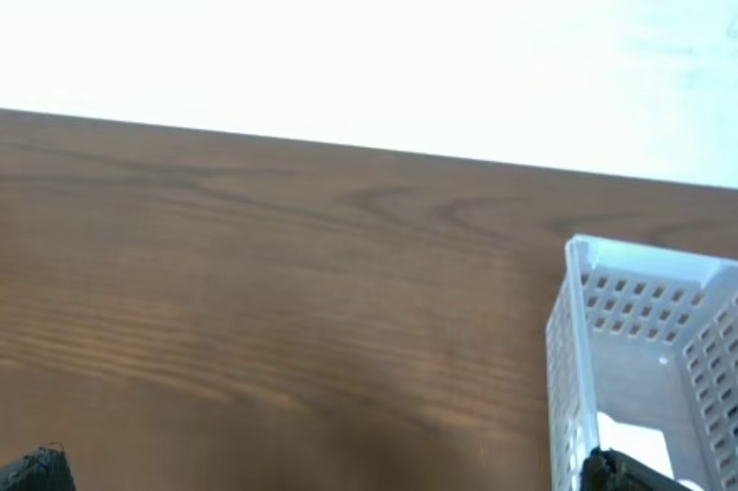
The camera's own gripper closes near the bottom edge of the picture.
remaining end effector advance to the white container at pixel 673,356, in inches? Around 11.4 inches to go.
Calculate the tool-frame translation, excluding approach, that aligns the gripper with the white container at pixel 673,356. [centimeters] You'd move 27.8 centimeters to the right and 16.5 centimeters down.
